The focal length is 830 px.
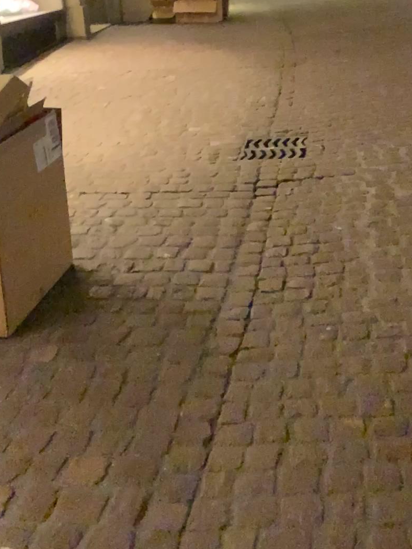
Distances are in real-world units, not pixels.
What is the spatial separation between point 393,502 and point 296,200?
2.03 meters

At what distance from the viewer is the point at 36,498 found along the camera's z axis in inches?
81.1

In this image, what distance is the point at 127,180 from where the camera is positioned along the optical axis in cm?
415

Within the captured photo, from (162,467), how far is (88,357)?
24.2 inches

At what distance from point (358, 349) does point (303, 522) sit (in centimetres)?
74

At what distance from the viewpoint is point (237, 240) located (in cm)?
340

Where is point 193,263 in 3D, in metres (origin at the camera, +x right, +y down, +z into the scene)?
(-0.05, -0.04, 3.23)

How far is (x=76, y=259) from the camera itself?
3334mm

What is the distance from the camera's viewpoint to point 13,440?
7.48 ft

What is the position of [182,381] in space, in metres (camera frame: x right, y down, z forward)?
(-0.07, 0.31, 2.49)

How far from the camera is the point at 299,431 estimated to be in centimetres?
219

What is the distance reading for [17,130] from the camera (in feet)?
9.22

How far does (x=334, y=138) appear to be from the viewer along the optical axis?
458cm

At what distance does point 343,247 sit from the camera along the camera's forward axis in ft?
10.5

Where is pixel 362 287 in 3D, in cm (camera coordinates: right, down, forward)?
(54, 4, 289)
